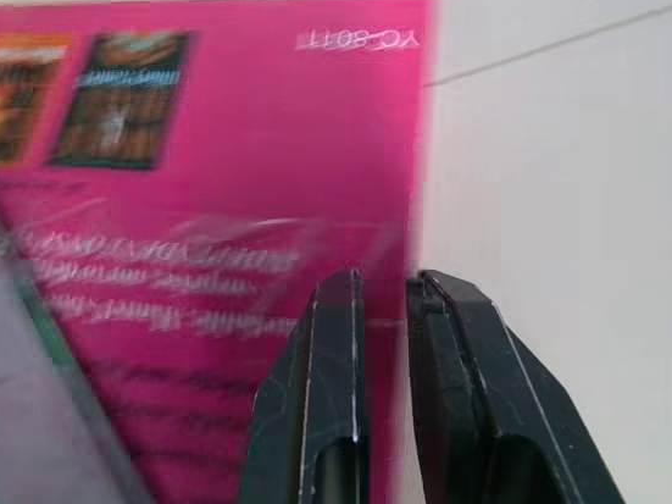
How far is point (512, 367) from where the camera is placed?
2.56 inches

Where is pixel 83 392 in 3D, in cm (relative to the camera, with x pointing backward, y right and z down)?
(-9.9, -5.2, 2.9)

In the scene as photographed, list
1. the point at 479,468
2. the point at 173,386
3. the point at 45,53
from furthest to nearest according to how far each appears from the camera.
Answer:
the point at 45,53 → the point at 173,386 → the point at 479,468

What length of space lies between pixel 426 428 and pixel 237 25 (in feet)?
0.375

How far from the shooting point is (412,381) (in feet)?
0.272

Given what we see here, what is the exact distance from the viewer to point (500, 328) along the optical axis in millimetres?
71

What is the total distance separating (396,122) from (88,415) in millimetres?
94

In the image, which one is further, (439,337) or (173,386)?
(173,386)

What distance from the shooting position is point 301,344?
71 millimetres

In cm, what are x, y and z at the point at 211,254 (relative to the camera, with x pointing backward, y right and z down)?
(-10.9, -2.8, 0.1)

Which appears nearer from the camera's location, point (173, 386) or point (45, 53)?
point (173, 386)

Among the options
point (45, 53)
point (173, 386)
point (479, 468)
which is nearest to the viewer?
point (479, 468)

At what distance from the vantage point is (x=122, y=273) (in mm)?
106

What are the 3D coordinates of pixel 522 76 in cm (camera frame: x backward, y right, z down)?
(-15.2, 6.0, -5.6)

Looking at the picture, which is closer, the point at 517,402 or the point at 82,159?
the point at 517,402

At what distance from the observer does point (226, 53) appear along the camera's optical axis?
0.129 metres

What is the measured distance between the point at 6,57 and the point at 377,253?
0.127 metres

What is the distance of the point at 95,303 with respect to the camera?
4.10 inches

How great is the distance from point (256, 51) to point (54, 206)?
0.064 meters

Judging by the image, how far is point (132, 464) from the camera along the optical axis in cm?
9.7

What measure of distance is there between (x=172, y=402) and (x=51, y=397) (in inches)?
0.98

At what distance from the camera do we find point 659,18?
0.515 ft
